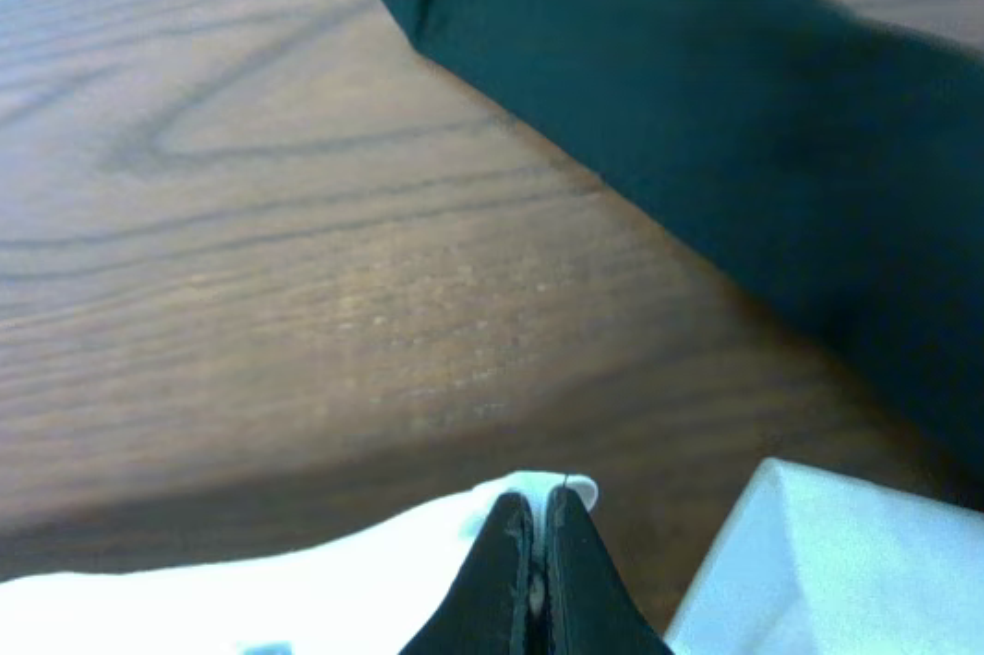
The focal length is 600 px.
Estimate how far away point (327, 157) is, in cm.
19.0
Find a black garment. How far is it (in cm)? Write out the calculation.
Position in the image: (888, 178)
Opposite edges: (746, 287), (935, 44)
Size in pixels = sqrt((935 - 746)^2 + (287 - 44)^2) = 308 px
True size ≈ 7.3 cm
Distance from the camera = focal length * true size / size in pixels = 600 * 7.3 / 308 = 14.2 cm
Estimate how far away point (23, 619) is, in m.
0.161
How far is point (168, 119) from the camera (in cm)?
21.2
